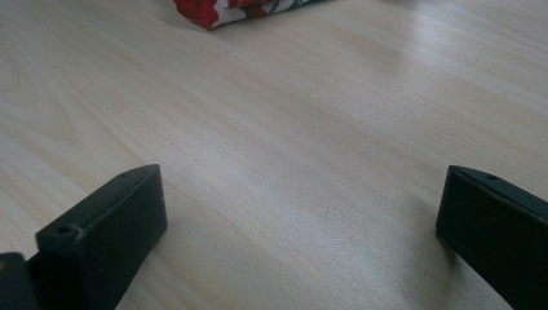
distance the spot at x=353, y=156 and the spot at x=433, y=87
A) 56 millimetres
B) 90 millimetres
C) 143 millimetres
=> A
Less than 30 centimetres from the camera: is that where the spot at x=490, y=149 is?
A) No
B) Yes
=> B
